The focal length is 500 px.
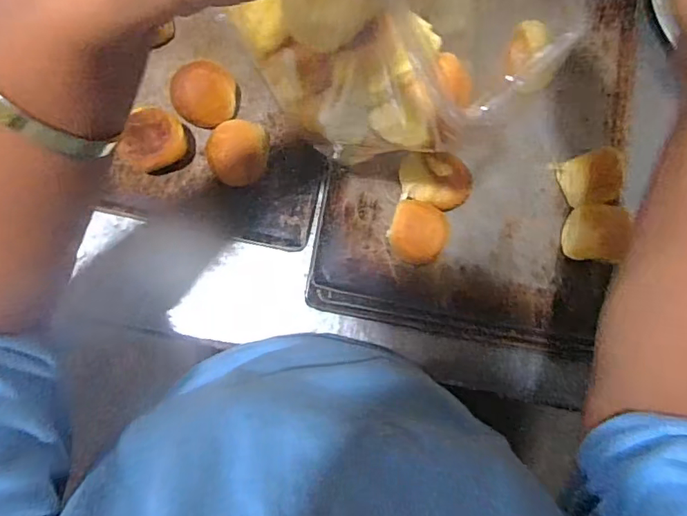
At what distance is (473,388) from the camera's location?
1.727ft

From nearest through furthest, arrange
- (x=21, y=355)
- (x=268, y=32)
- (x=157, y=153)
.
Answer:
(x=21, y=355)
(x=268, y=32)
(x=157, y=153)

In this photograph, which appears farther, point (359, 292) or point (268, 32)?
point (359, 292)

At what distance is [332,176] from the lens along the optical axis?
511 mm

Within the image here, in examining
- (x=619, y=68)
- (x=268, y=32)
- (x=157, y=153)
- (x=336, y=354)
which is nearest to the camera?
(x=268, y=32)

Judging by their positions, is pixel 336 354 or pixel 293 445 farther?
pixel 336 354

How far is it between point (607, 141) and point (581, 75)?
80 mm

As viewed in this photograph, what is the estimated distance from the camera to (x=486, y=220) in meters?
0.543

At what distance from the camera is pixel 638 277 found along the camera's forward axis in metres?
0.317

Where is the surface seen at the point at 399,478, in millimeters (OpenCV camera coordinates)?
(29, 116, 266)

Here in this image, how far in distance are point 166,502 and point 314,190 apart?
34.7 cm

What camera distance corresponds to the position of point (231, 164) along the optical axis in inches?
18.45

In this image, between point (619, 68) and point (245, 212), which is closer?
point (245, 212)

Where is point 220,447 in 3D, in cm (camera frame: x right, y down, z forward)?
(-6.2, 9.6, 25.5)

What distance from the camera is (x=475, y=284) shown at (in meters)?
0.524

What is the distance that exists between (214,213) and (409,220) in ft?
0.641

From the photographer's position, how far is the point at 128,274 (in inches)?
19.45

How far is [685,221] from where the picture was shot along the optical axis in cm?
29.0

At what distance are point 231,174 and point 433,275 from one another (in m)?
0.222

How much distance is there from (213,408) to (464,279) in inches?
12.24

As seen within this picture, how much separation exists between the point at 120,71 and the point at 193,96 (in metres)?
0.295

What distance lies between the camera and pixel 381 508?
250mm

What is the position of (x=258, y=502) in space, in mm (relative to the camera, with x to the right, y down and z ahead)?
(-40, 114, 236)
